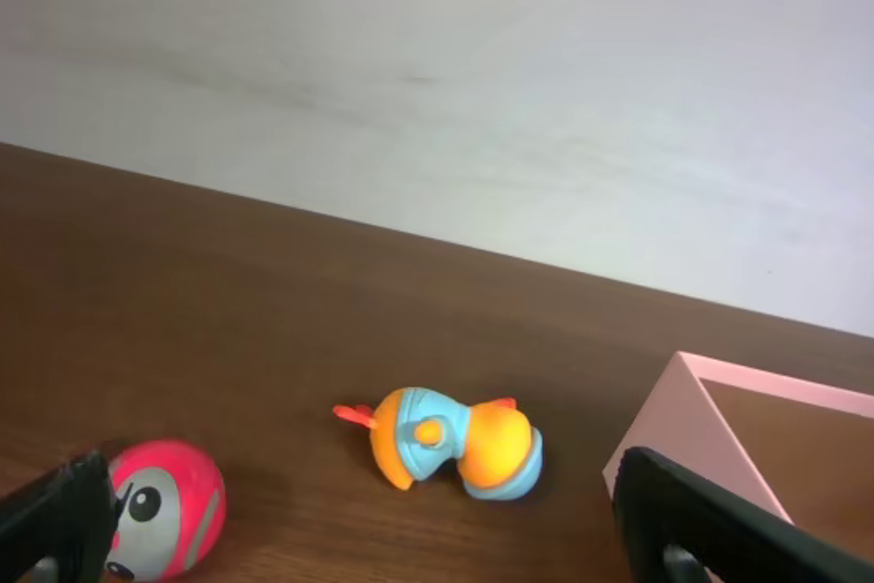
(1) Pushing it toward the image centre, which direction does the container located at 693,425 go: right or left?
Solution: left
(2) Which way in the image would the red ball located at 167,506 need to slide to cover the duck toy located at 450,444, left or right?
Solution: right
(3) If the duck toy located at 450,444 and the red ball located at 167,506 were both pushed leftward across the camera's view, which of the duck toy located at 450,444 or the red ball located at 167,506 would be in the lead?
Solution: the red ball
